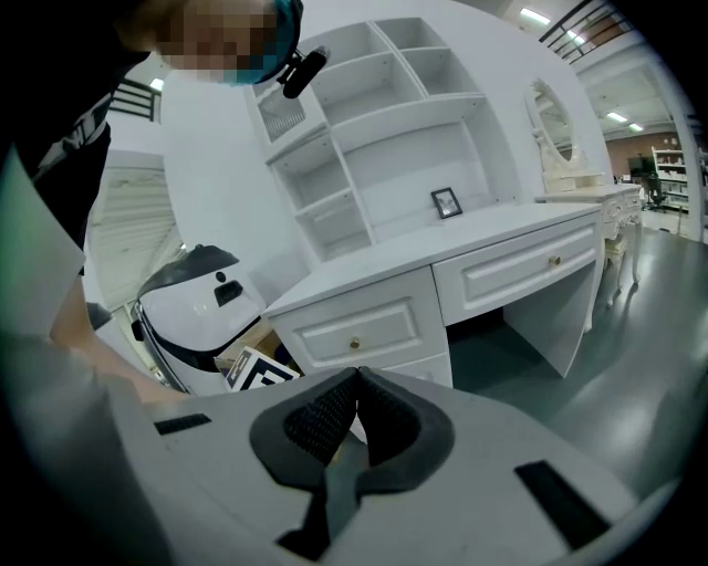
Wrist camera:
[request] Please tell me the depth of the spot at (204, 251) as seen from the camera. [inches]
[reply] 23.6
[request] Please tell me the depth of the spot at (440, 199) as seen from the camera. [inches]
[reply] 29.8
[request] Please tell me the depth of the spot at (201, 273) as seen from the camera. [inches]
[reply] 21.6
